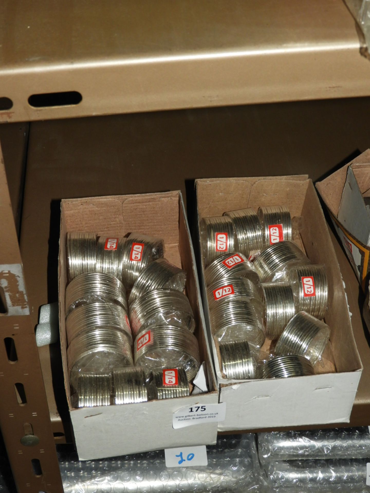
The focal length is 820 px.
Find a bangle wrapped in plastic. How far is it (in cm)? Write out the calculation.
Position in the image: (96, 319)
Endpoints: (65, 322), (127, 316)
Span in pixels = √((127 − 65)² + (322 − 316)²) = 62 px
Physical span ≈ 7.5 cm
Depth = focal length × physical span / span in pixels = 820 × 7.5 / 62 = 99.2 cm
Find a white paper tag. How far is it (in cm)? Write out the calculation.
Position in the image: (199, 414)
Endpoints: (172, 419), (225, 409)
Span in pixels = √((225 − 172)² + (419 − 409)²) = 54 px
Physical span ≈ 5.8 cm
Depth = focal length × physical span / span in pixels = 820 × 5.8 / 54 = 88.1 cm
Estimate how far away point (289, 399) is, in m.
0.886
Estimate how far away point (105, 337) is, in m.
0.975
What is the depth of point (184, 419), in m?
0.871
